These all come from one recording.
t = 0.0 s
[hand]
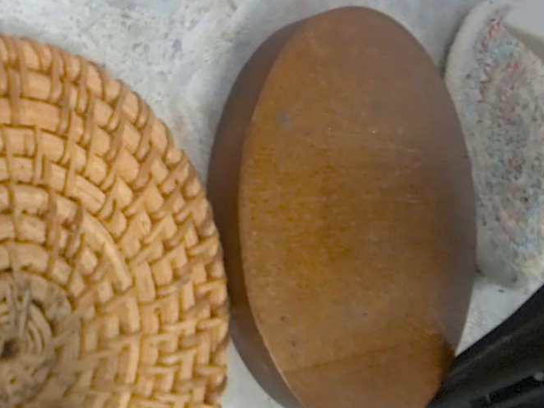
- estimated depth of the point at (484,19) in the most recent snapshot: 23.4 cm
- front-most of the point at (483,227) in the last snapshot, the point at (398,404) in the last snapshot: the point at (398,404) in the last snapshot
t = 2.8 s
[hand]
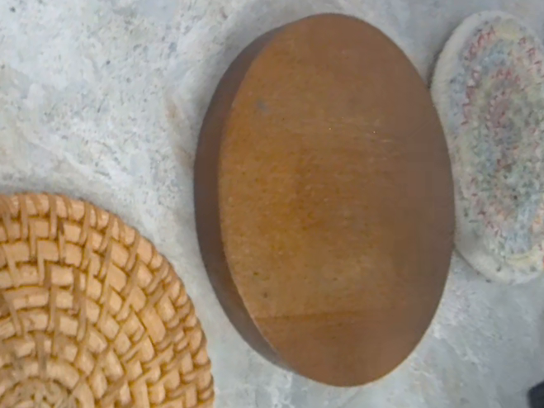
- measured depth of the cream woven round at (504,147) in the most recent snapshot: 27.3 cm
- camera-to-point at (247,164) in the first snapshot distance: 13.2 cm
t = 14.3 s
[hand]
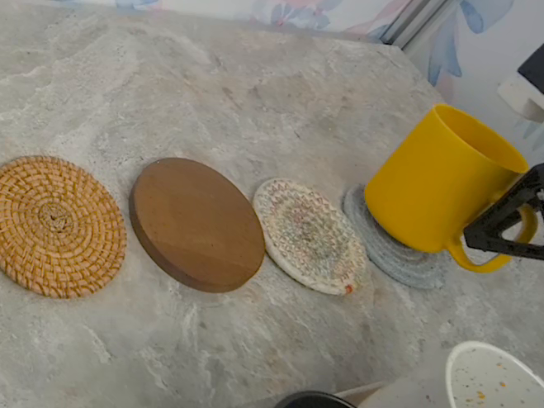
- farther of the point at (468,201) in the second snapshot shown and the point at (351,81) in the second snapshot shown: the point at (468,201) in the second snapshot shown
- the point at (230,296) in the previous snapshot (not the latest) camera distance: 16.2 cm
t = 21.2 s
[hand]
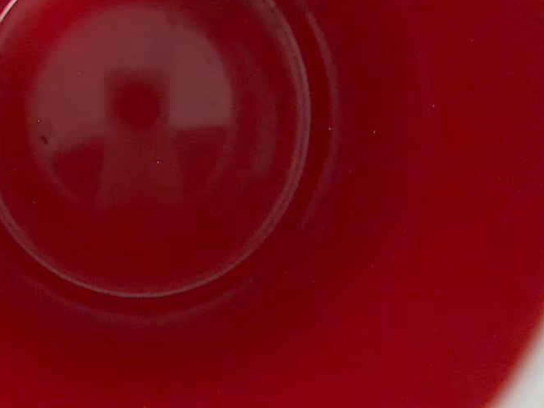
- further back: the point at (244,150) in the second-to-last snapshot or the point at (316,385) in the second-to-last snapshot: the point at (244,150) in the second-to-last snapshot
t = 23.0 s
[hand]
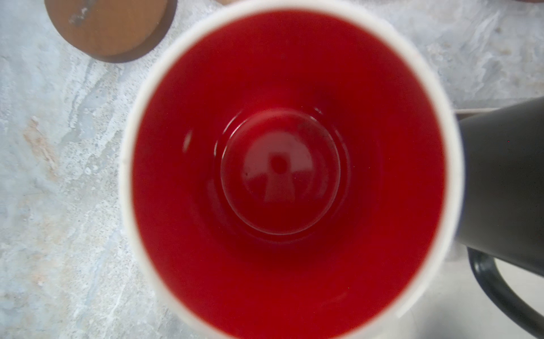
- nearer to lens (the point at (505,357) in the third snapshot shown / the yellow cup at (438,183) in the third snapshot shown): the point at (505,357) in the third snapshot shown
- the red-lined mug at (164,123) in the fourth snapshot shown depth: 12.5 cm
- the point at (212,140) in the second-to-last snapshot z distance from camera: 12.8 cm
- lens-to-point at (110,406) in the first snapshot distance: 10.9 cm
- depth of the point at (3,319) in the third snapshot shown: 30.2 cm
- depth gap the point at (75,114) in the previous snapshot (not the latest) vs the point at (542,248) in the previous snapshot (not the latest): 5.5 cm
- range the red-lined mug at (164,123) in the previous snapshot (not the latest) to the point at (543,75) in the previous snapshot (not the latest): 7.8 cm
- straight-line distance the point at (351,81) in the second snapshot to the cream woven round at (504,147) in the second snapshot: 10.2 cm
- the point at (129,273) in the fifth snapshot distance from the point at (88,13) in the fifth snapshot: 20.7 cm
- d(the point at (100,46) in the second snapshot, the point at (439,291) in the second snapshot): 14.6 cm
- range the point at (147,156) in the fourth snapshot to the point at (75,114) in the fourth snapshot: 1.9 cm
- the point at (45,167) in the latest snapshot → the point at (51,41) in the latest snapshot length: 10.5 cm
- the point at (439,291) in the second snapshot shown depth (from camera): 22.7 cm
